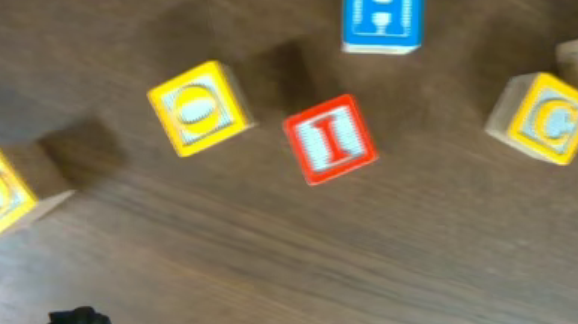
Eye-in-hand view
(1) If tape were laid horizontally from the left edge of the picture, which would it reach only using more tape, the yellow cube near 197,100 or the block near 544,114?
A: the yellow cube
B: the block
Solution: B
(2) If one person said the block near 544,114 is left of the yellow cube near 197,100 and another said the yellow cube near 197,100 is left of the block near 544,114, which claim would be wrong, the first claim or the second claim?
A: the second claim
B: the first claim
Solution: B
